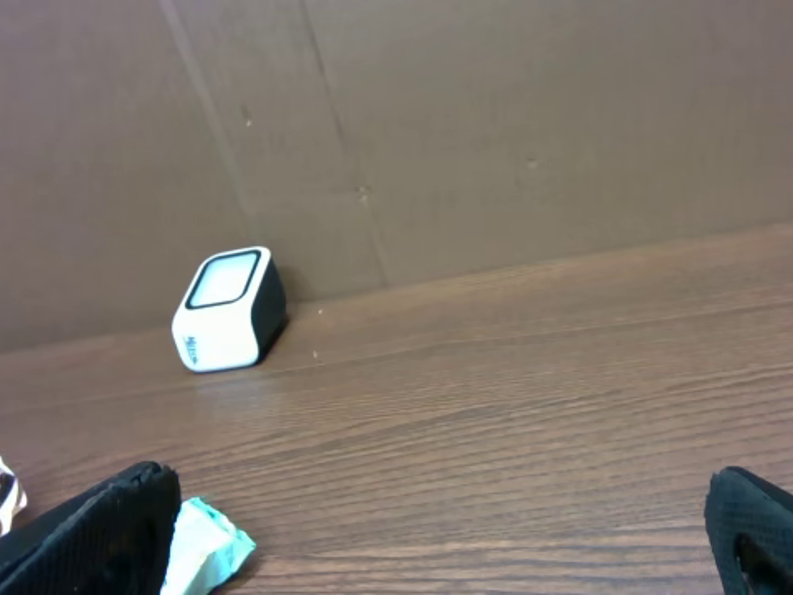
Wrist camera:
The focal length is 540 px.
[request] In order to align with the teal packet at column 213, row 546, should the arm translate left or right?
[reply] left
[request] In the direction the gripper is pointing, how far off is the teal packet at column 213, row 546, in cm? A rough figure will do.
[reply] 14
